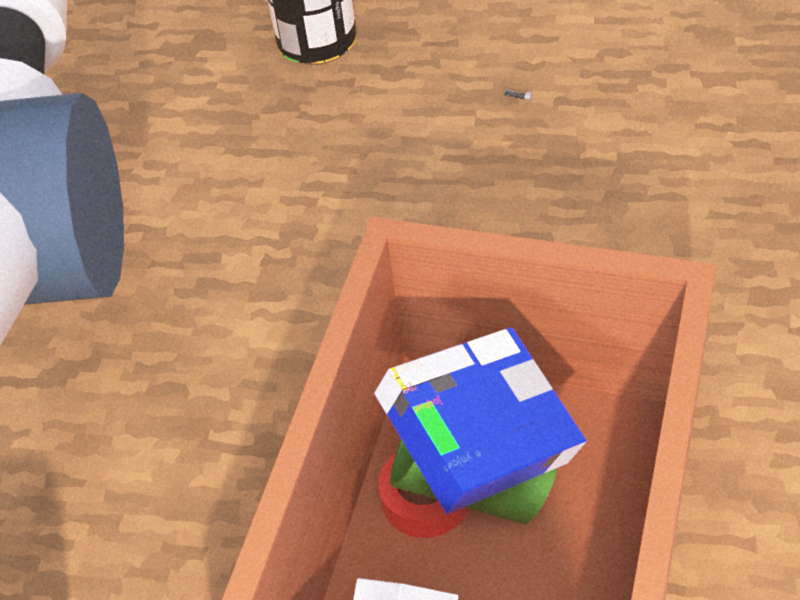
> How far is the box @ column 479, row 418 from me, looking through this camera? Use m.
0.679 m
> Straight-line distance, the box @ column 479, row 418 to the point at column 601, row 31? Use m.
0.480 m
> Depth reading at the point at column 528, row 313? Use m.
0.780 m
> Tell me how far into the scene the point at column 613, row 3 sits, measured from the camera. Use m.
1.074 m
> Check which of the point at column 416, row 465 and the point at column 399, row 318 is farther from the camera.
the point at column 399, row 318
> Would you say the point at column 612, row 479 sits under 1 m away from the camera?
yep
